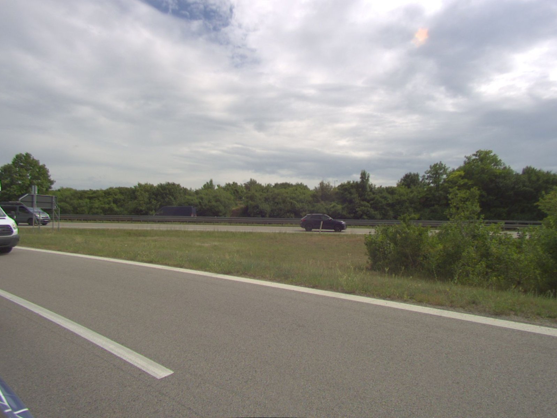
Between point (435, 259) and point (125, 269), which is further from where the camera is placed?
point (435, 259)

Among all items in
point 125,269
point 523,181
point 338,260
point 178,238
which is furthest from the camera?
point 523,181

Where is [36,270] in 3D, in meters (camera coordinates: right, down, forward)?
(-6.27, 1.55, 8.81)

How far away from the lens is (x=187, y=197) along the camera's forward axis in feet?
213

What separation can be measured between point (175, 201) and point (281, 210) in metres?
19.6

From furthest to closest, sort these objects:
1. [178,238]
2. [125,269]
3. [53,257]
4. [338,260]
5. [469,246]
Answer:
[178,238] → [338,260] → [469,246] → [53,257] → [125,269]

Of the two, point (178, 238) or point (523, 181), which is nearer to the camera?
point (178, 238)

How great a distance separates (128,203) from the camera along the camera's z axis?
6230cm

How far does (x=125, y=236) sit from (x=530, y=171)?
6063 centimetres

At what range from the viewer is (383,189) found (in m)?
61.2

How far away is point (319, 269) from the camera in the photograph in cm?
1399

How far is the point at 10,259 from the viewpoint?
11.0 m

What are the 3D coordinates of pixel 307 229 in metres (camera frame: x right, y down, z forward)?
(2.57, 1.75, 31.05)

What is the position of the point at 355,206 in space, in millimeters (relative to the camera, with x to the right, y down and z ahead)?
(12659, -378, 57500)

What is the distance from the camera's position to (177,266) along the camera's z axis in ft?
31.0

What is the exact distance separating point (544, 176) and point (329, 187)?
33788 mm

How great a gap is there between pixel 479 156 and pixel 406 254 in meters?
53.9

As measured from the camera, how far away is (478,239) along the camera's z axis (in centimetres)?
1435

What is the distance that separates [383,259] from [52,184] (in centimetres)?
7402

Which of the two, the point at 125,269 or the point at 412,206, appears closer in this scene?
the point at 125,269

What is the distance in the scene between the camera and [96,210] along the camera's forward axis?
59819mm

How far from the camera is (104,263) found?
33.2 feet

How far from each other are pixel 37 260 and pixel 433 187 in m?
58.9
